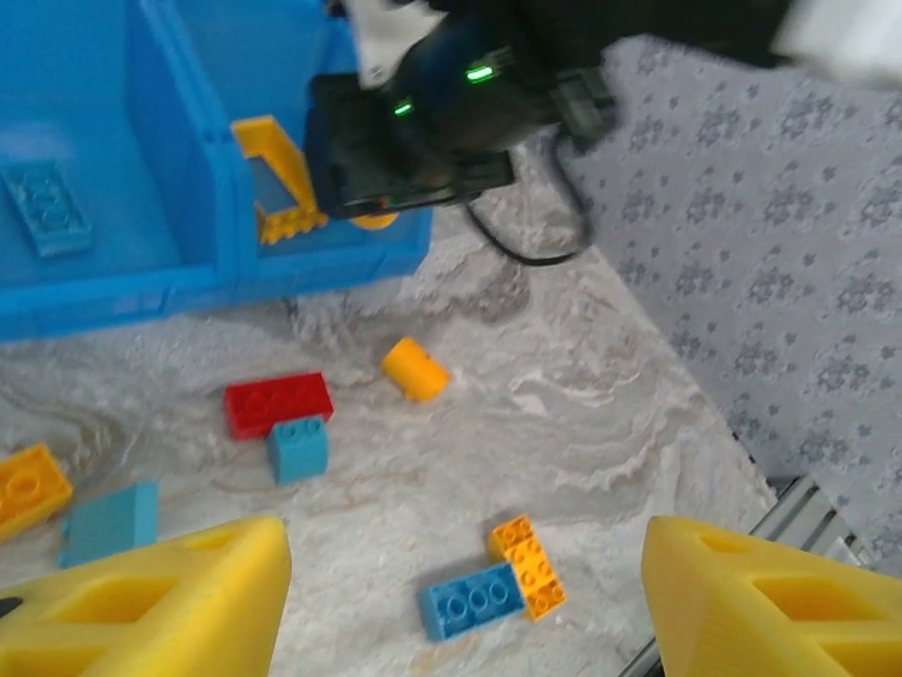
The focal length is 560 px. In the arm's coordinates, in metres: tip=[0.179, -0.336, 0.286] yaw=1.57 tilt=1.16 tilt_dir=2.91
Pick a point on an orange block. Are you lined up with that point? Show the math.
Orange block: at (35, 487)
Going straight down, the gripper lands: below the picture
Error right in the picture ≈ -0.114 m
Error up in the picture ≈ 0.079 m
Picture right, in the arm's axes = (cos(yaw), sin(yaw)) = (cos(1.57), sin(1.57)) = (0.001, 1.000)
Picture up, in the arm's axes = (-sin(yaw), cos(yaw)) = (-1.000, 0.001)
Move = error right × picture right + error up × picture up = -0.114 × (0.001, 1.000) + 0.079 × (-1.000, 0.001) = (-0.079, -0.114) m
Goal = tip + move = (0.179, -0.336) + (-0.079, -0.114) = (0.100, -0.450) m
Length of the move = √((-0.079)² + (-0.114)²) = 0.139 m
Lined up (within 0.02 m)? 0.139 ≥ 0.02, so no
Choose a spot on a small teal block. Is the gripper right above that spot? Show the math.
Small teal block: at (296, 443)
Going straight down, the gripper lands: below the picture
Error right in the picture ≈ 0.008 m
Error up in the picture ≈ 0.127 m
Picture right, in the arm's axes = (cos(yaw), sin(yaw)) = (cos(1.57), sin(1.57)) = (0.001, 1.000)
Picture up, in the arm's axes = (-sin(yaw), cos(yaw)) = (-1.000, 0.001)
Move = error right × picture right + error up × picture up = 0.008 × (0.001, 1.000) + 0.127 × (-1.000, 0.001) = (-0.127, 0.008) m
Goal = tip + move = (0.179, -0.336) + (-0.127, 0.008) = (0.052, -0.328) m
Length of the move = √((-0.127)² + 0.008²) = 0.127 m
Lined up (within 0.02 m)? 0.127 ≥ 0.02, so no
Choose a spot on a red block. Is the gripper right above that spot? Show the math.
Red block: at (258, 405)
Going straight down, the gripper lands: below the picture
Error right in the picture ≈ -0.019 m
Error up in the picture ≈ 0.151 m
Picture right, in the arm's axes = (cos(yaw), sin(yaw)) = (cos(1.57), sin(1.57)) = (0.001, 1.000)
Picture up, in the arm's axes = (-sin(yaw), cos(yaw)) = (-1.000, 0.001)
Move = error right × picture right + error up × picture up = -0.019 × (0.001, 1.000) + 0.151 × (-1.000, 0.001) = (-0.151, -0.019) m
Goal = tip + move = (0.179, -0.336) + (-0.151, -0.019) = (0.028, -0.355) m
Length of the move = √((-0.151)² + (-0.019)²) = 0.152 m
Lined up (within 0.02 m)? 0.152 ≥ 0.02, so no
